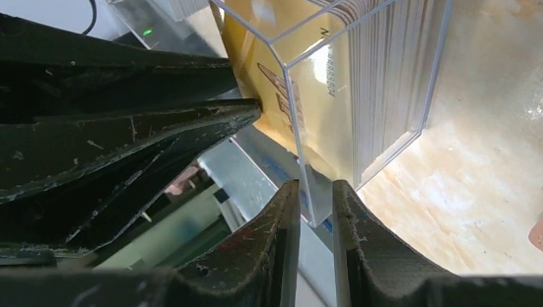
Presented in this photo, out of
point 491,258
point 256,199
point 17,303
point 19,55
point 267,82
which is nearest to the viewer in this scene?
point 17,303

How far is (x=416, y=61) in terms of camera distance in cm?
13.1

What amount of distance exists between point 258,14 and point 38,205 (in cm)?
8.8

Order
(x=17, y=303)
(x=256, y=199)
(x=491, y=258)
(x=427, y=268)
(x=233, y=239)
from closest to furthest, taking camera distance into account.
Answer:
(x=17, y=303), (x=427, y=268), (x=233, y=239), (x=491, y=258), (x=256, y=199)

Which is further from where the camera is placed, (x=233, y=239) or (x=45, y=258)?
(x=45, y=258)

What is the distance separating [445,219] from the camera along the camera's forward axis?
0.209 metres

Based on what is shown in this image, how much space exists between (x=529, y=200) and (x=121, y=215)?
149 millimetres

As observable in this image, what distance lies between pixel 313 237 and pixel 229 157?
203 mm

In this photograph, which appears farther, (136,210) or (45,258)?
(136,210)

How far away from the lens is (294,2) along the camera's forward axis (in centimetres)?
10.3

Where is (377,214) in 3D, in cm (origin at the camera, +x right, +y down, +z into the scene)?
(7.3, 4.2, 28.5)

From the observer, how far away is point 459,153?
164mm

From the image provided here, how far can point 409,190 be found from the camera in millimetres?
222

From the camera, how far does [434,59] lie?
137 mm

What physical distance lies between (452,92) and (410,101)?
0.052 feet

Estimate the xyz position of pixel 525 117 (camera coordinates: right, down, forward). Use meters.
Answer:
(0.079, -0.011, 0.123)

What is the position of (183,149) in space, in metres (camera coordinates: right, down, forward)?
(-0.031, -0.002, 0.158)

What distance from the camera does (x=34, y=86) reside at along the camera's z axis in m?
0.122

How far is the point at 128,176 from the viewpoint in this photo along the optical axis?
14.8 centimetres

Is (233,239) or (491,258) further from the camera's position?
(491,258)

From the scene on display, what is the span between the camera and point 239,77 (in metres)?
0.159

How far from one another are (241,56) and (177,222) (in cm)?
482.5
